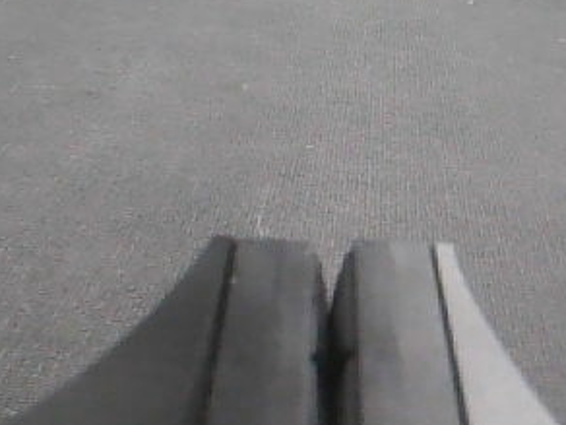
Operator: Compare point [384, 264] with point [468, 59]: which one is closer to the camera? Answer in a sentence.
Robot: Point [384, 264] and point [468, 59] differ in depth, and the closer of them is point [384, 264].
Operator: What distance separates point [192, 410] from point [336, 39]? Answer in a sentence.
Robot: distance from point [192, 410] to point [336, 39] is roughly 23.8 inches
Operator: Need to know the nearer one: point [51, 26] or point [0, 356]. Answer in a sentence.
Robot: Looking at point [51, 26] and point [0, 356], the camera sits closer to point [0, 356].
Operator: Is the camera more than 8 inches away from point [210, 177]? Reply YES or NO.
Robot: YES.
Operator: Tell me the distance from the camera to point [192, 410]. Answer in a sentence.
Robot: Looking through the camera, point [192, 410] is about 3.2 inches away.
